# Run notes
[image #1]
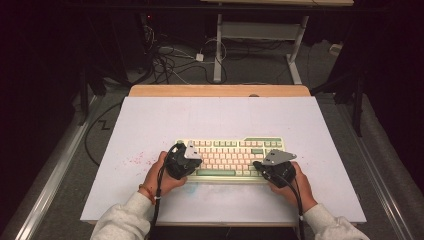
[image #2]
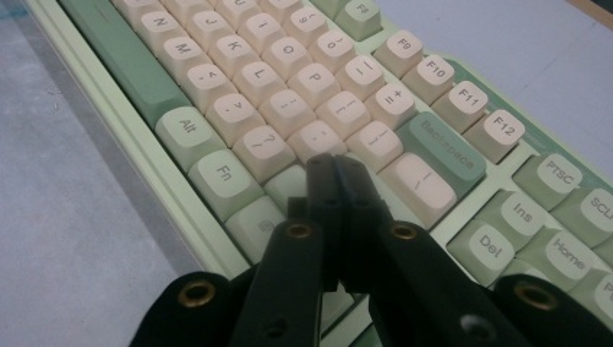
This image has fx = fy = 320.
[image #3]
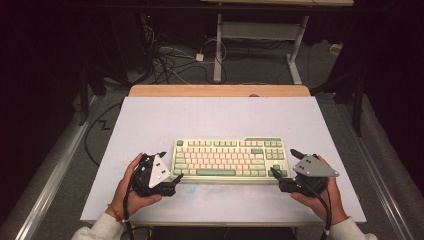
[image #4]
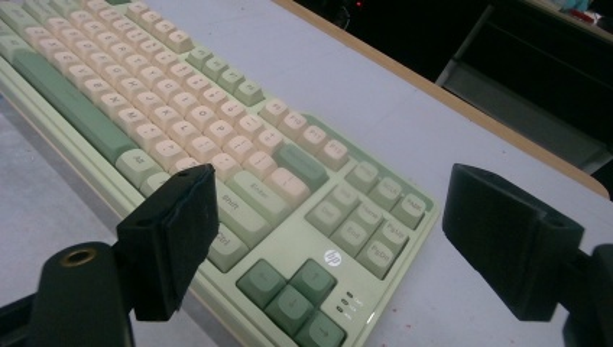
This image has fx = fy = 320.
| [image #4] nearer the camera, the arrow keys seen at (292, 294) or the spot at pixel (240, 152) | The arrow keys seen at (292, 294). |
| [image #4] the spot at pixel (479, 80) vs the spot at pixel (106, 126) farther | The spot at pixel (479, 80). |
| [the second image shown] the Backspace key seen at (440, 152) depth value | 12.2 centimetres. |
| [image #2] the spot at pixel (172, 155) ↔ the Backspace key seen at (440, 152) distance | 10.1 centimetres. |
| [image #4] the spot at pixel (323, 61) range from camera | 40.0 centimetres. |
